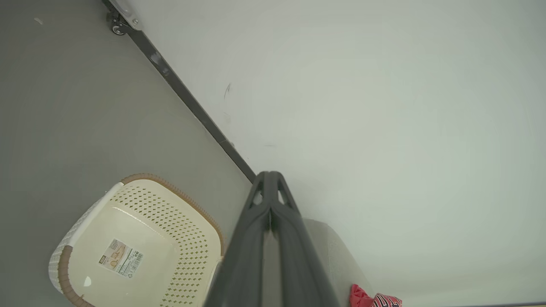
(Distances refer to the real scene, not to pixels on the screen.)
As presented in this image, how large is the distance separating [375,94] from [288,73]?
0.951ft

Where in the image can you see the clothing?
(375,299)

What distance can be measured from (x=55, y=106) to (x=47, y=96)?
0.026m

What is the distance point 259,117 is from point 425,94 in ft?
1.802

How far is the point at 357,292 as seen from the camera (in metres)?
0.596

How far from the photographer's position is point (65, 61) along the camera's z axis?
479 millimetres

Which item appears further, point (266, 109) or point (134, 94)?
point (266, 109)

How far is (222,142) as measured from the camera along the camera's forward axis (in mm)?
877

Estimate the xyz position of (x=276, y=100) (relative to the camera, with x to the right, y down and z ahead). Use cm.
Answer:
(1.3, -17.0, 73.2)

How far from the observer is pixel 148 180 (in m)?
0.418

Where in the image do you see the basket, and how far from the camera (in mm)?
[140, 243], 499 mm

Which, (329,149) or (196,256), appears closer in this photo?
(196,256)

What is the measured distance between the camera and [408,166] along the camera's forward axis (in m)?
0.817

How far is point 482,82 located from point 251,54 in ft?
2.302

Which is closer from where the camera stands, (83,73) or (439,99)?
(83,73)

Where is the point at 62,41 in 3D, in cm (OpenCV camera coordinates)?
(-52.0, -26.7, 48.2)

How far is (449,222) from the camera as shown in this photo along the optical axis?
2.774ft

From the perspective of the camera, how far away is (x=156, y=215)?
1.614 feet

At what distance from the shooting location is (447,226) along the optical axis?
2.802 feet
